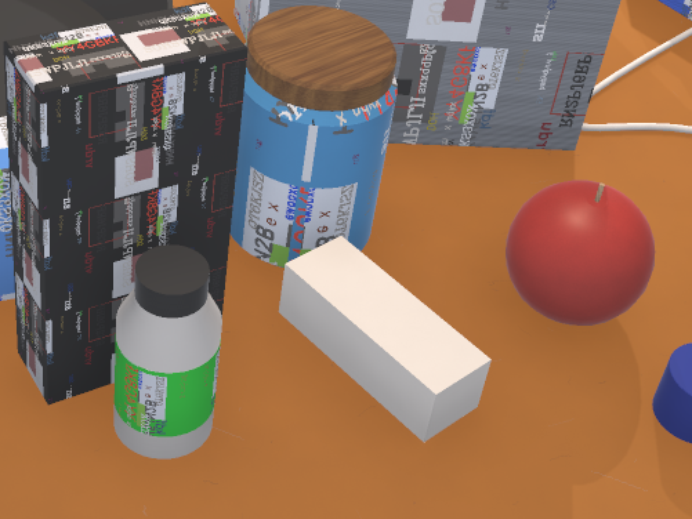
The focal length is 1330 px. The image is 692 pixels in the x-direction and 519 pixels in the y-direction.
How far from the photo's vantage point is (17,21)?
2.676 feet

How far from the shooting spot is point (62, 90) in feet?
1.61

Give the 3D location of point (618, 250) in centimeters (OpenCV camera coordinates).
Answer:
(13.2, -0.4, 63.9)

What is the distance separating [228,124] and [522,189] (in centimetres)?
26.4

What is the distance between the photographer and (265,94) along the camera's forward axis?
0.62 meters

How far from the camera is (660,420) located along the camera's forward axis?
63.9cm

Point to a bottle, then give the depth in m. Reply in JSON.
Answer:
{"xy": [167, 355], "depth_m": 0.543}

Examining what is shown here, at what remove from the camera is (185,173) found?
0.55m

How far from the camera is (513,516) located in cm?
58.7

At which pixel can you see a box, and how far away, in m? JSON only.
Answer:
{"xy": [115, 174], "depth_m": 0.532}

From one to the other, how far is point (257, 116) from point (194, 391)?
0.466 feet

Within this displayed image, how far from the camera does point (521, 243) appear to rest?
655mm

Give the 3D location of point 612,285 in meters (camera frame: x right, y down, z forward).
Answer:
(0.129, 0.012, 0.641)

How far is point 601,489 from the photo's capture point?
0.61 m
